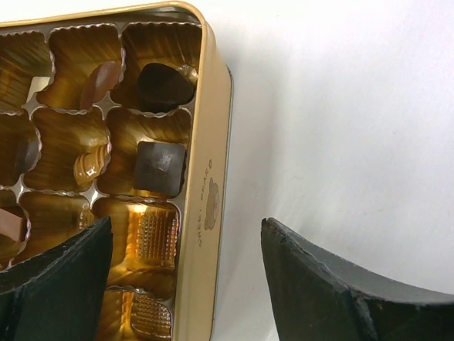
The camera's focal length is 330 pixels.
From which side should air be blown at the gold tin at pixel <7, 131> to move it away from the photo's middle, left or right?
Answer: right
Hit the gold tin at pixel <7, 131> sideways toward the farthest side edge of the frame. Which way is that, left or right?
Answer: right
